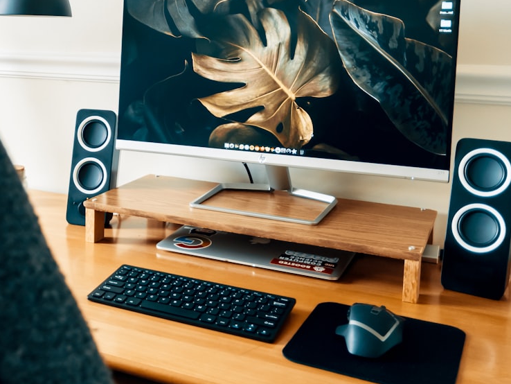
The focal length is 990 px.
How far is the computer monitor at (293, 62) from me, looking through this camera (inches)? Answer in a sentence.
The computer monitor at (293, 62) appears at a camera distance of 58.4 in.
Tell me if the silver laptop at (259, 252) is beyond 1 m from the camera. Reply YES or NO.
YES.
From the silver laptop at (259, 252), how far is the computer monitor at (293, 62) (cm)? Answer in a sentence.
The computer monitor at (293, 62) lies at a distance from the silver laptop at (259, 252) of about 29.0 cm.
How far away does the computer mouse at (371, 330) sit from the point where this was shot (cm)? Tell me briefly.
The computer mouse at (371, 330) sits 119.4 cm from the camera.
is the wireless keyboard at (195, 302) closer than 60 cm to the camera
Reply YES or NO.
NO.
